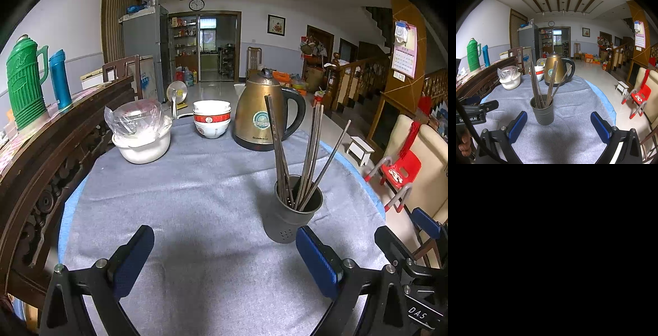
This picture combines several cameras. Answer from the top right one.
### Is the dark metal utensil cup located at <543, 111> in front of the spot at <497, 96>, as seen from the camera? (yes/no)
Yes

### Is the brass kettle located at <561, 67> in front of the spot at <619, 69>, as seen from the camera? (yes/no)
Yes

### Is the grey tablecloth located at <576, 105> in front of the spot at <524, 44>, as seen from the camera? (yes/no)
Yes

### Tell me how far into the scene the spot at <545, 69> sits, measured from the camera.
~498 millimeters

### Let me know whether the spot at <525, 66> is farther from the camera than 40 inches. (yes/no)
Yes

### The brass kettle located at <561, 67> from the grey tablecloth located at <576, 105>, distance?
~250 millimeters

